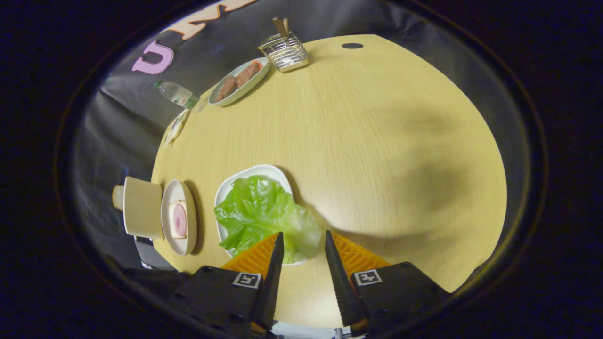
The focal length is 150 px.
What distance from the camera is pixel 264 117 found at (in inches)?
10.13

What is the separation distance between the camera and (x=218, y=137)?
0.298 meters

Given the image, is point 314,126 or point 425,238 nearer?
point 425,238

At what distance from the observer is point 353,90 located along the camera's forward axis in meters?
0.207

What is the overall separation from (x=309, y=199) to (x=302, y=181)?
0.029 m

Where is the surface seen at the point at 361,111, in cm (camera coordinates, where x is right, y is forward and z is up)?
(7.9, 19.1, 10.4)

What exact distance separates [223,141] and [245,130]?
64mm

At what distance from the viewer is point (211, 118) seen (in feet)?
1.146

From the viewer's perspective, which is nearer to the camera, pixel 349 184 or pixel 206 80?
pixel 349 184

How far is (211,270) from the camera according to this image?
62mm

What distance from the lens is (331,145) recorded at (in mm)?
192

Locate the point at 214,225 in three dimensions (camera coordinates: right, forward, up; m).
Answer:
(-0.166, 0.236, -0.105)

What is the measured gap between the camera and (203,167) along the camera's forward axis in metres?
0.292

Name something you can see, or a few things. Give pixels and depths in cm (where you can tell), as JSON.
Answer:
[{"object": "green lettuce leaf", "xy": [258, 212], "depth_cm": 18.3}, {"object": "table", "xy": [377, 141], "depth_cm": 17.1}, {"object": "round plate", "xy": [184, 244]}, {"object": "beige toaster", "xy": [141, 207]}, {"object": "wire rack", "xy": [284, 51]}, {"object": "white tray", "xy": [256, 170], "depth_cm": 21.4}]

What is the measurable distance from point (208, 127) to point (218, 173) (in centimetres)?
18.8

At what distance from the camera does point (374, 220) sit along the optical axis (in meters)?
0.148
